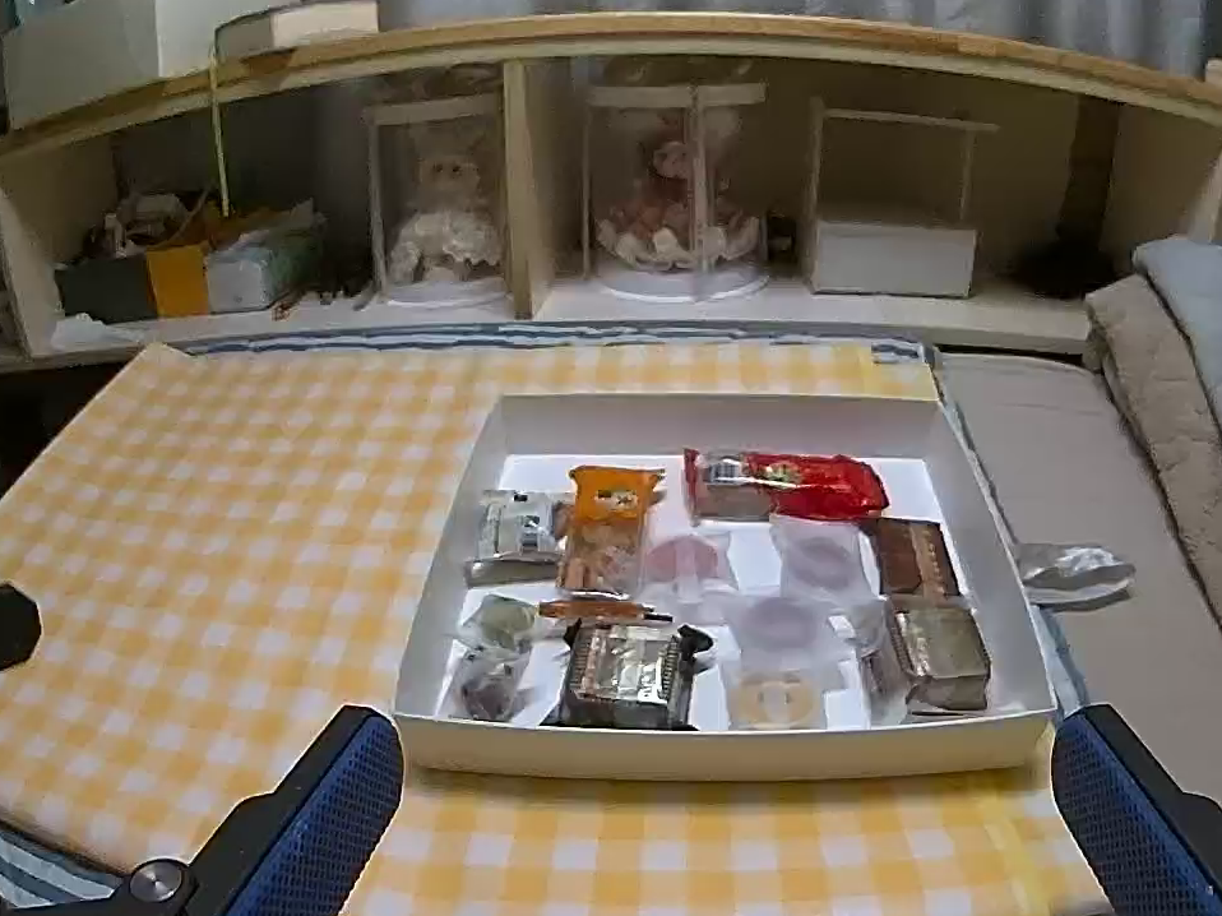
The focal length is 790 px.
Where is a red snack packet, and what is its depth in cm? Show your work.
Location: (727, 480)
Opposite edges: (685, 484), (882, 486)
Size in pixels = √((882 − 685)² + (486 − 484)²) = 197 px
True size ≈ 12.7 cm
Distance = focal length × true size ÷ size in pixels = 790 × 12.7 ÷ 197 = 50.9 cm
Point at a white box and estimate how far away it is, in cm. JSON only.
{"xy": [530, 439], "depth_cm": 54.0}
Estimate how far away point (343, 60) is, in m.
0.555
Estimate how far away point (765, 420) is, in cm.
54.2
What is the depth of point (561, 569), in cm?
42.9
